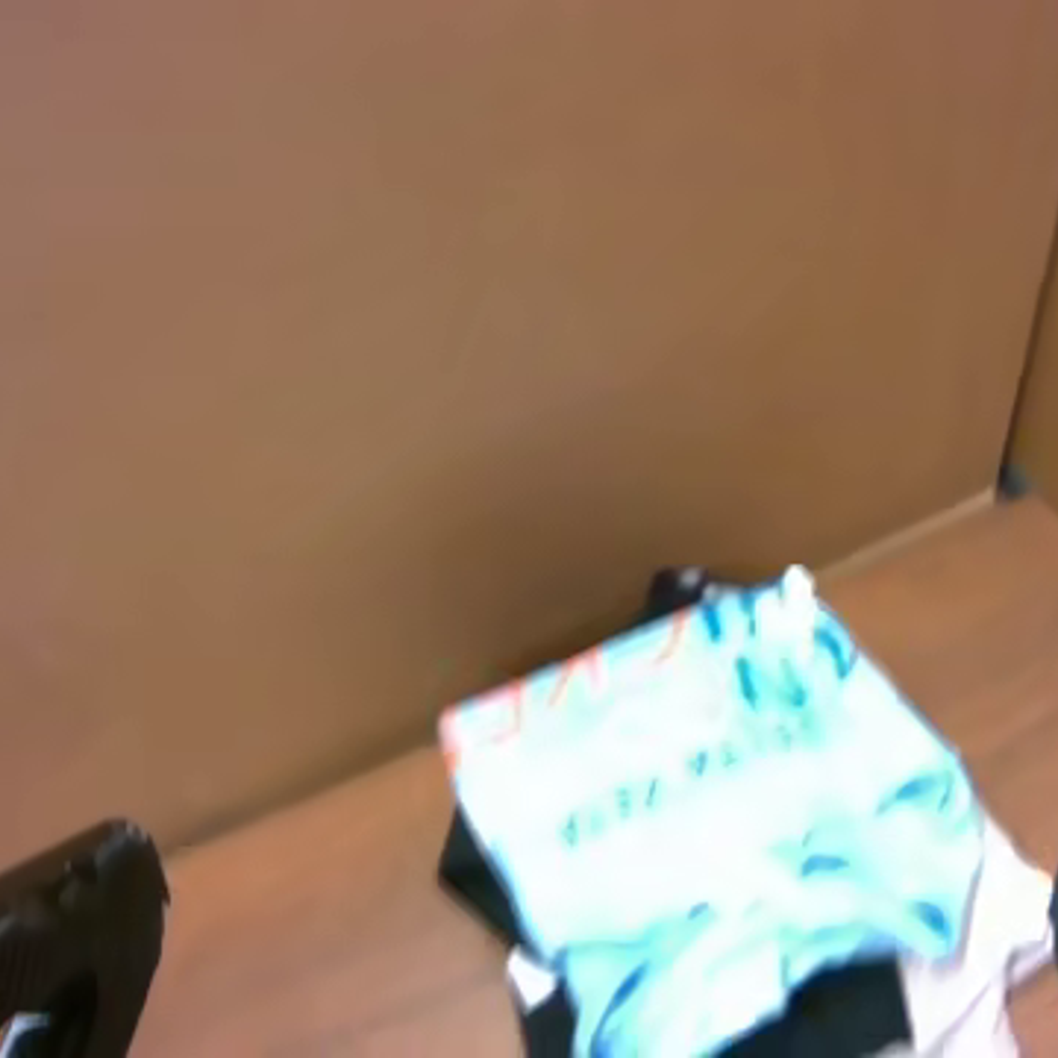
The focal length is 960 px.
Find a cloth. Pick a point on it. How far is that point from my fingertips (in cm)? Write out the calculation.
Where the fingertips would meet: pixel (603, 875), depth ≈ 9.5 cm
Cloth: pixel (715, 794), depth ≈ 46.4 cm
Ahead = object depth − fingertip depth = 46.4 − 9.5 = 36.9 cm
Right of the fingertips ≈ 5.4 cm
Down from the fingertips ≈ 9.7 cm
Distance = √(ahead² + right² + down²) = √(36.9² + 5.4² + 9.7²) = 38.5 cm
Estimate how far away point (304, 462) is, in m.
0.48
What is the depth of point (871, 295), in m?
0.56
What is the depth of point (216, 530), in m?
0.49
